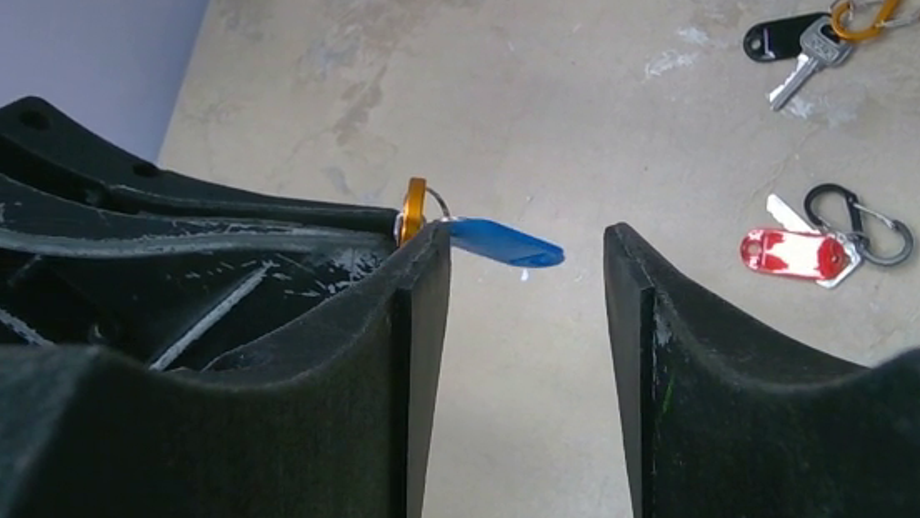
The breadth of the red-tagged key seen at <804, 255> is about 0.8 inches.
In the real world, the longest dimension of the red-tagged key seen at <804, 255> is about 2.0 inches.
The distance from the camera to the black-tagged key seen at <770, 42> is 13.7 inches.
